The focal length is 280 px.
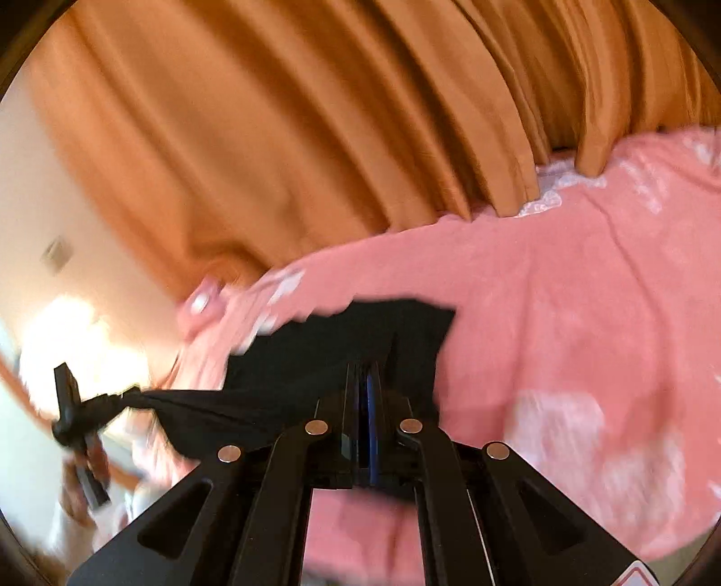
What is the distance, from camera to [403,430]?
0.255 ft

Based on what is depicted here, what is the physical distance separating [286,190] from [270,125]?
150 millimetres

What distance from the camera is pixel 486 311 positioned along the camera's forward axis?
32.1 centimetres

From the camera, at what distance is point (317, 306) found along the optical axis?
549 mm

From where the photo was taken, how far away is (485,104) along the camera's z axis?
0.963 feet

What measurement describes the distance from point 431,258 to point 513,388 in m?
0.27

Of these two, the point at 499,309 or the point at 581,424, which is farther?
the point at 499,309

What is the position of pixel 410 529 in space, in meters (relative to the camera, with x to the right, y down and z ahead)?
(0.044, 0.210, 0.192)

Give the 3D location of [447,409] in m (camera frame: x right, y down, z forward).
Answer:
(0.088, 0.111, 0.267)

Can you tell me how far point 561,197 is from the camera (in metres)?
0.36

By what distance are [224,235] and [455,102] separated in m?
0.61

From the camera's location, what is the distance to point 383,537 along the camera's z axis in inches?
7.74

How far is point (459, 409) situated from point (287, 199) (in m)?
0.52

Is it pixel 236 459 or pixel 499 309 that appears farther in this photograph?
pixel 499 309

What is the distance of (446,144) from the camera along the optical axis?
38.5 centimetres

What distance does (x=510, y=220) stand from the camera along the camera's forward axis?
0.41m

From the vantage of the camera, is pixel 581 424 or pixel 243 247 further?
pixel 243 247

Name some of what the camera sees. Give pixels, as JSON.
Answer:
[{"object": "black garment", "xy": [361, 334]}]
